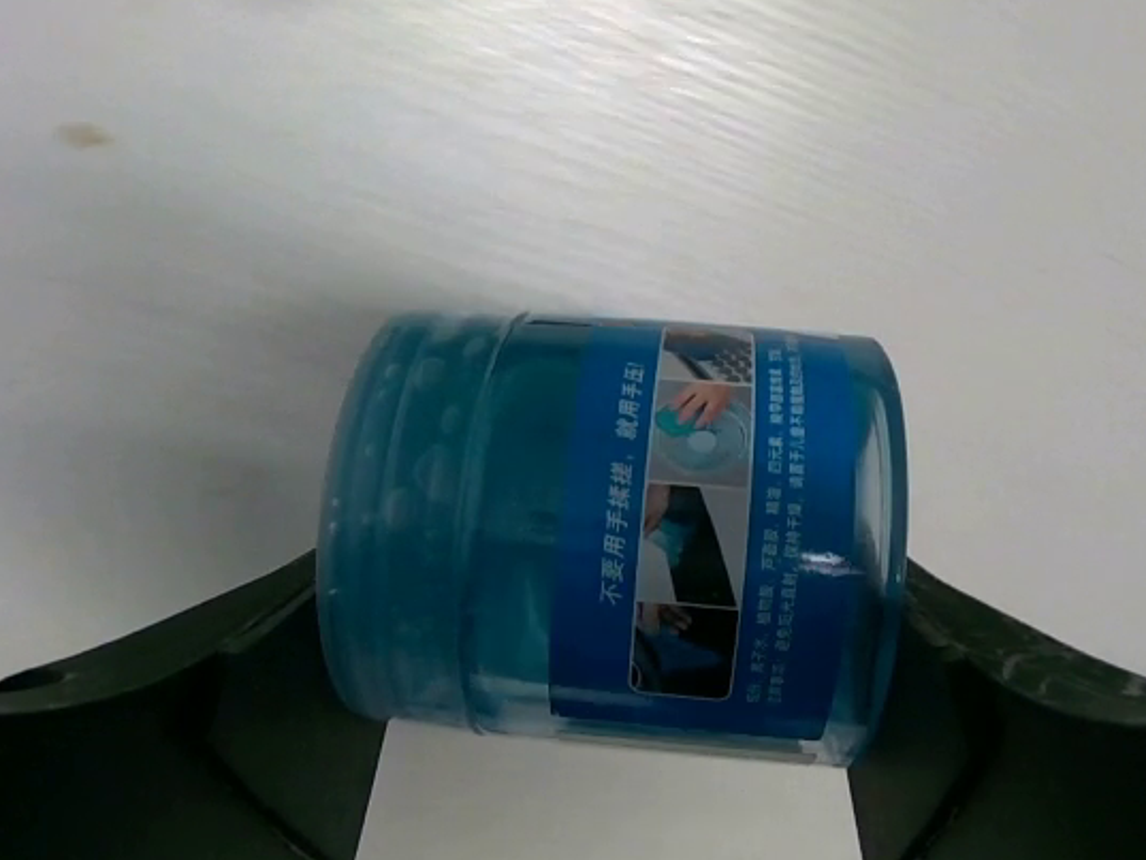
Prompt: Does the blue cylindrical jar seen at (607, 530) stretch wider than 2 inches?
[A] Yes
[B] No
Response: [A] Yes

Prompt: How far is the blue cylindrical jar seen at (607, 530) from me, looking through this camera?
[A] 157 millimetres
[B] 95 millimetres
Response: [B] 95 millimetres

